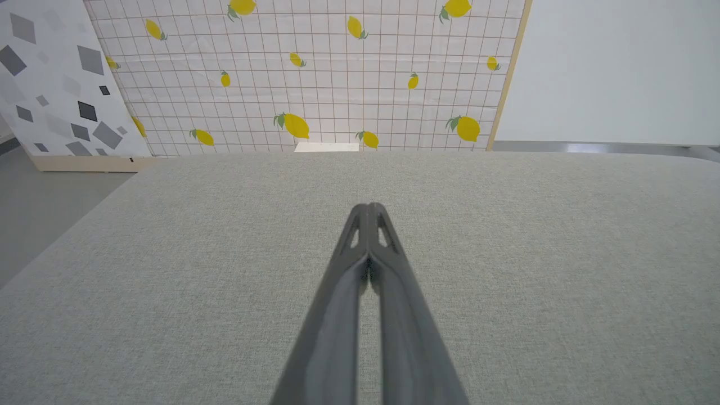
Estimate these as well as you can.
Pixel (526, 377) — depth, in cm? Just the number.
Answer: 18.4
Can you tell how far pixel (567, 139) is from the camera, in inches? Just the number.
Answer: 44.5
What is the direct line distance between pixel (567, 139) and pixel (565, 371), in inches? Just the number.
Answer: 49.0
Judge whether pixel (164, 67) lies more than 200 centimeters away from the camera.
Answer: No.
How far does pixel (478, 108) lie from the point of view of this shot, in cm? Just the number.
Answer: 90.3
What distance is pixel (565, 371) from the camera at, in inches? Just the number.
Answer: 7.3
